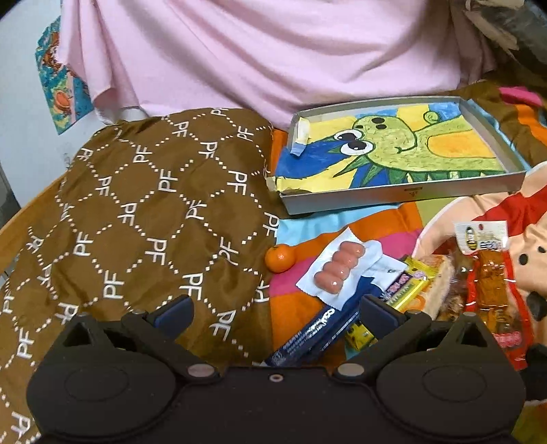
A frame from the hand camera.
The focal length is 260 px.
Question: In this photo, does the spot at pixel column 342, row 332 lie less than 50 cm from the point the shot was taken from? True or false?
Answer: True.

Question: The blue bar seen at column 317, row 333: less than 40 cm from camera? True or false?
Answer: True.

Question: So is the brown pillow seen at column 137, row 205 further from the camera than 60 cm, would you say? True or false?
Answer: False.

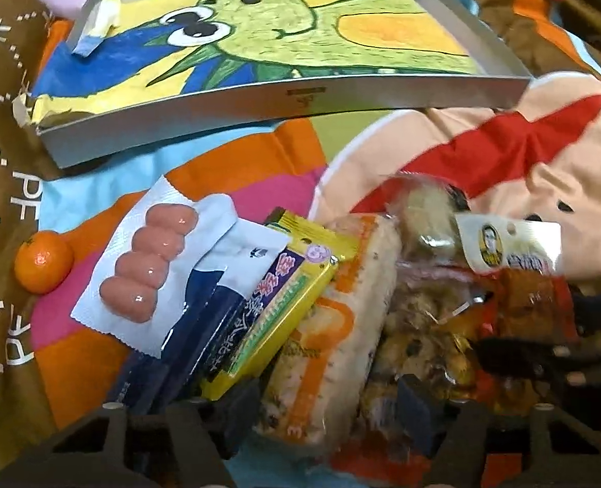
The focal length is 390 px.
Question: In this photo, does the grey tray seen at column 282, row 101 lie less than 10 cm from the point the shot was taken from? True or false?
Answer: False.

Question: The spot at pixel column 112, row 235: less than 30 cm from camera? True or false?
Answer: True.

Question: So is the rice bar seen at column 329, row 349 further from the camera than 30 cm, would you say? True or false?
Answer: False.

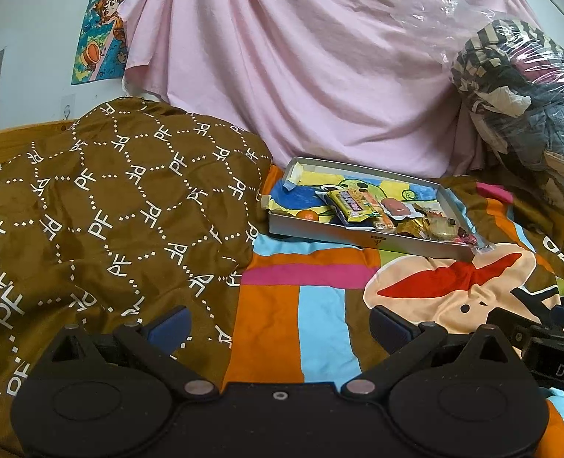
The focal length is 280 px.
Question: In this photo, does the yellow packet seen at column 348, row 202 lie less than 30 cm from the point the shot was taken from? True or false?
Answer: False.

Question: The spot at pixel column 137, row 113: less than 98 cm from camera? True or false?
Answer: True.

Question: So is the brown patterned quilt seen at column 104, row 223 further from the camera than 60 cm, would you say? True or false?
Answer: False.

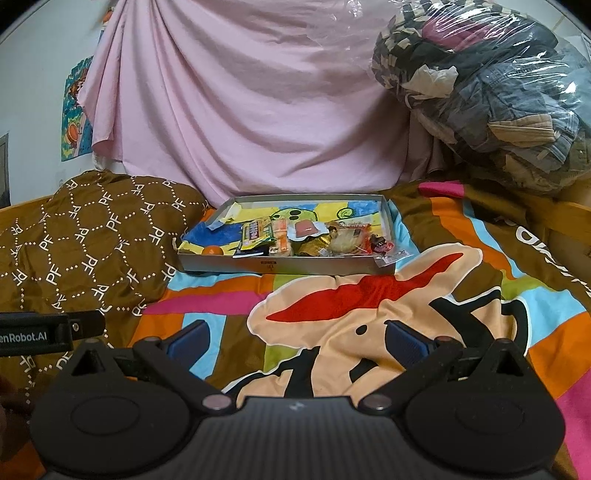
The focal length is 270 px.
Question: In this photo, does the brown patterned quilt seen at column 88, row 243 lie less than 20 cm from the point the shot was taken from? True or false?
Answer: False.

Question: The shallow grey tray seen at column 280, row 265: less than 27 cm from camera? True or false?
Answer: False.

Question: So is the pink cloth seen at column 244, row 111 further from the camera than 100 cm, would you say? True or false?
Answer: False.

